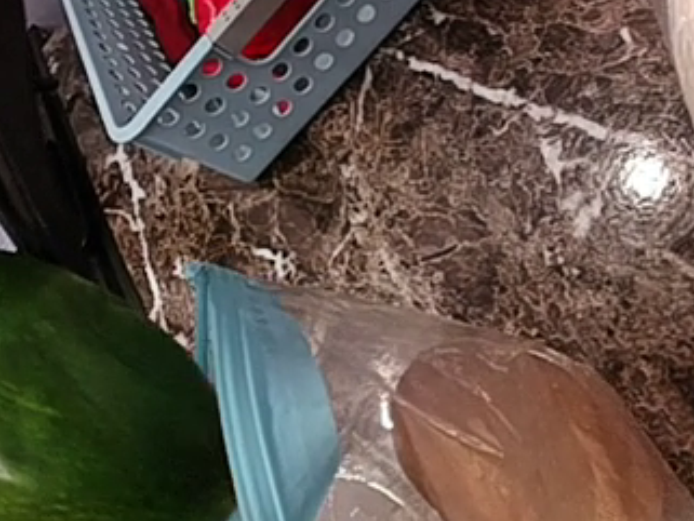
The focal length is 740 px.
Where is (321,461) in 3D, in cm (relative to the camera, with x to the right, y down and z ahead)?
(-0.3, 2.7, 9.6)

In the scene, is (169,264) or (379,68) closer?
(379,68)

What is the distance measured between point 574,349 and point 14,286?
0.629 feet

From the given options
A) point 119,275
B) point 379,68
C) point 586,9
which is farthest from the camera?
point 119,275

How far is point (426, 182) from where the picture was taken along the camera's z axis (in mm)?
305

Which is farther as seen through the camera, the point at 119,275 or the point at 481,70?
the point at 119,275

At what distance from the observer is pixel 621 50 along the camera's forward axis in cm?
26.3

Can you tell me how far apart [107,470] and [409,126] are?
24.7cm

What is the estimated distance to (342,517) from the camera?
274 millimetres

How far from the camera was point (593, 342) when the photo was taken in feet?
0.799

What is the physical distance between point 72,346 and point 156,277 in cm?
30.3

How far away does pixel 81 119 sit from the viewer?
50.7 centimetres

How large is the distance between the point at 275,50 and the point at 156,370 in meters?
0.228

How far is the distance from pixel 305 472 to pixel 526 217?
198 mm

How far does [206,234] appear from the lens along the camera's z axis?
384 mm

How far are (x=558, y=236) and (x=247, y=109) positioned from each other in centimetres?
15.0

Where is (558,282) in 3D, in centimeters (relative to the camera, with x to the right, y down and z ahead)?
(7.5, 0.8, 25.7)

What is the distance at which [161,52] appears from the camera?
16.41 inches

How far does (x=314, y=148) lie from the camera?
1.149 ft

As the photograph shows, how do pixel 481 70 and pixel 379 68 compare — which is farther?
pixel 379 68

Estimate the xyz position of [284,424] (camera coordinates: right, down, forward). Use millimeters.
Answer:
(-8, 22, 96)

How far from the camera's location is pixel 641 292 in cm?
23.8

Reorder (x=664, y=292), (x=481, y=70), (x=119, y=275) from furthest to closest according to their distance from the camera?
(x=119, y=275)
(x=481, y=70)
(x=664, y=292)
